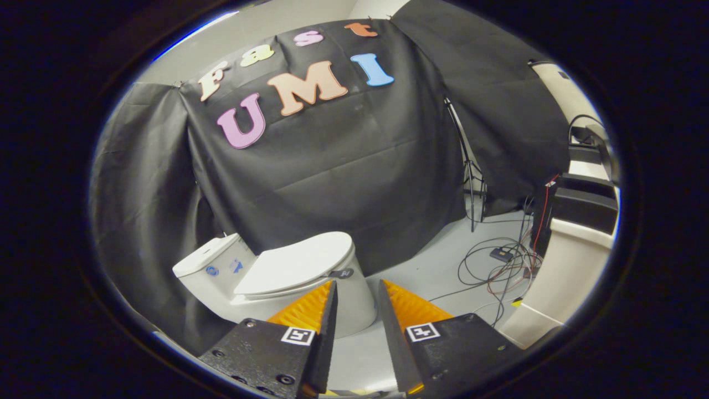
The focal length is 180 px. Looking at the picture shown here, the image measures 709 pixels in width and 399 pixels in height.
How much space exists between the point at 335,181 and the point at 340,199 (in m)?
0.107

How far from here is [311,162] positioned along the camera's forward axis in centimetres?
82.1

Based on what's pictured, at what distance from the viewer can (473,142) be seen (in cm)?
74.2

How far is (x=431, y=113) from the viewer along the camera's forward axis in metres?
0.804

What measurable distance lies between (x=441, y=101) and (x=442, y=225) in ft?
2.895

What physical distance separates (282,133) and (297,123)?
9.9cm

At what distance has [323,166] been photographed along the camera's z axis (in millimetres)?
833

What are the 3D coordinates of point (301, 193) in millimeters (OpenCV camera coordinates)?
(-288, -60, 856)

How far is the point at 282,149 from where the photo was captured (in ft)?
2.602

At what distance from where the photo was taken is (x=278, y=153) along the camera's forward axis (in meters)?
0.794

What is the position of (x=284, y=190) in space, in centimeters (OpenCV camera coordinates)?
(-37.6, -7.3, 84.3)

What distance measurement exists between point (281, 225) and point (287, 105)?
72.8cm

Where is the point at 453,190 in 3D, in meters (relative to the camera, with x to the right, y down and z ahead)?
(0.594, -0.095, 1.012)

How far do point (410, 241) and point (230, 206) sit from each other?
1058mm

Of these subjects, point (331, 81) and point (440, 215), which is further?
point (440, 215)

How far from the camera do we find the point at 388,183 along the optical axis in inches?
34.41

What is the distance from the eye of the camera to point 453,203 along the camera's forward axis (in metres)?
1.016

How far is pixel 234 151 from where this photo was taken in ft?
2.477

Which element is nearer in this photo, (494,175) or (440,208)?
(494,175)

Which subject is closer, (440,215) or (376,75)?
(376,75)

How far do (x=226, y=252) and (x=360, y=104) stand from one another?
928mm
